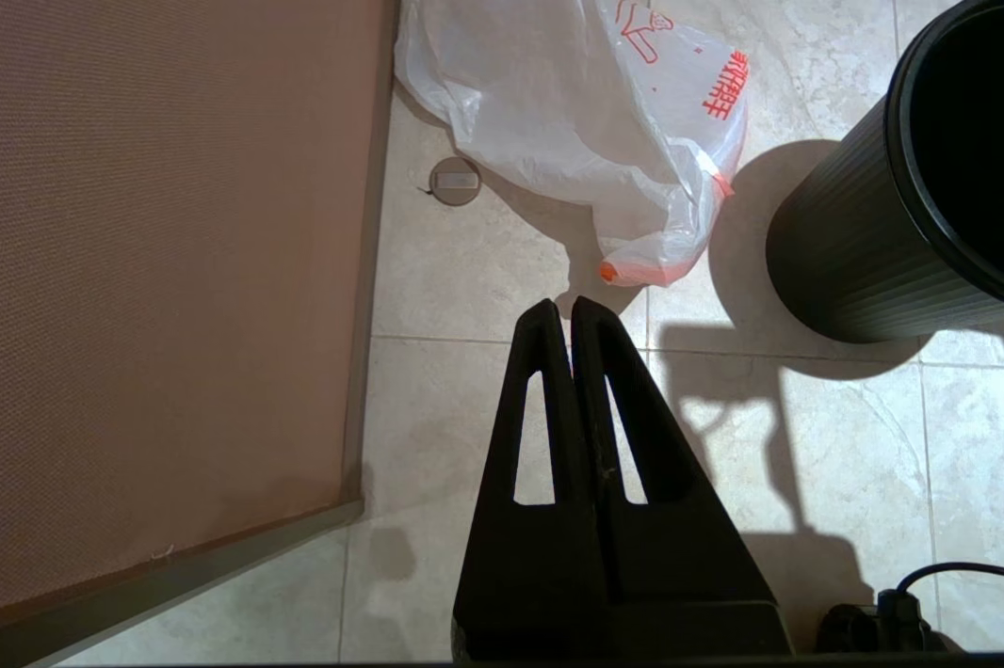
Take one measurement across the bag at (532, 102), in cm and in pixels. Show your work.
Real size ≈ 39.4 cm
Opposite edges: (397, 42), (730, 190)
Size in pixels = sqrt((730 - 397)^2 + (190 - 42)^2) = 364 px
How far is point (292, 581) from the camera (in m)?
0.615
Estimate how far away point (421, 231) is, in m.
0.690
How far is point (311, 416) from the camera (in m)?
0.487
